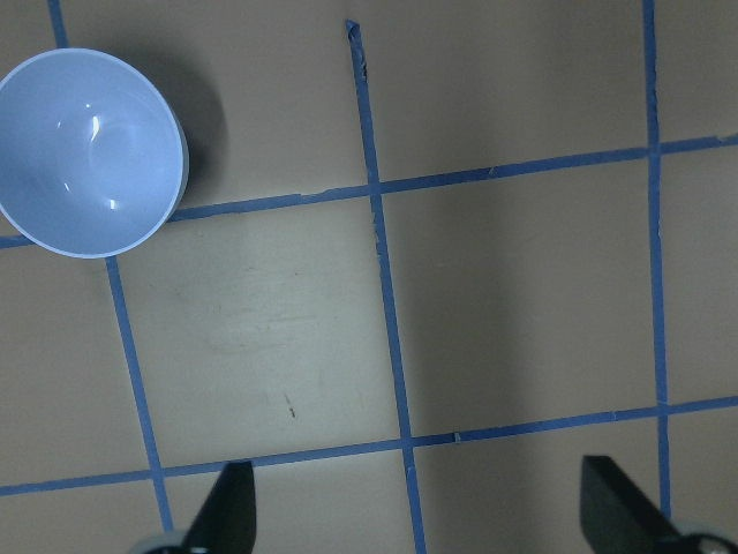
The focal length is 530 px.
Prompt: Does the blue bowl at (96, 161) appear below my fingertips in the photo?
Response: no

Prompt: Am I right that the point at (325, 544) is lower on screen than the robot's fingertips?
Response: yes

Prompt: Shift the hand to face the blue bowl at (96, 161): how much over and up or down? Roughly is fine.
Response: left: 10 inches and up: 5 inches

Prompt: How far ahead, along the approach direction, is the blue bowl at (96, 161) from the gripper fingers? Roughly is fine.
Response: 12 inches

